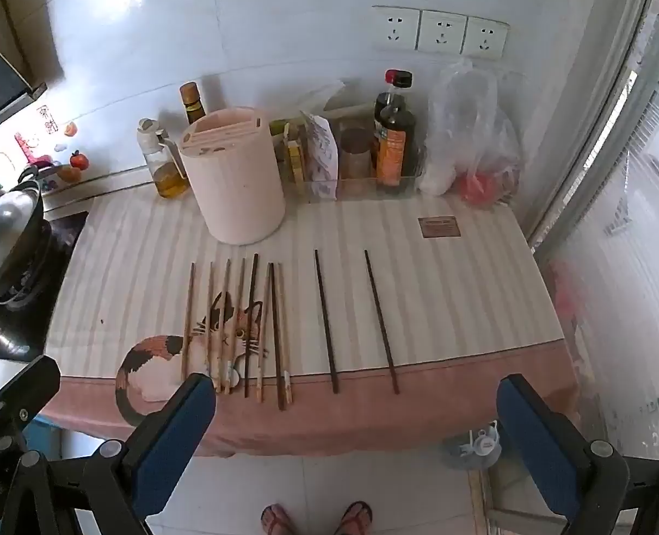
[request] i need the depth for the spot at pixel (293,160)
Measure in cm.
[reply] 57.6 cm.
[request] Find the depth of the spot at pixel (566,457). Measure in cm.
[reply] 5.8 cm.
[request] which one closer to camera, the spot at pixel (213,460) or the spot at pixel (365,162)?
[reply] The spot at pixel (365,162).
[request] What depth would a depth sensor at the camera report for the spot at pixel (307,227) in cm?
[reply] 61.5 cm.
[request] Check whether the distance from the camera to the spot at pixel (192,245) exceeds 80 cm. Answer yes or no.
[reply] No.
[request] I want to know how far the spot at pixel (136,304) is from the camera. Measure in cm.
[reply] 54.1 cm.
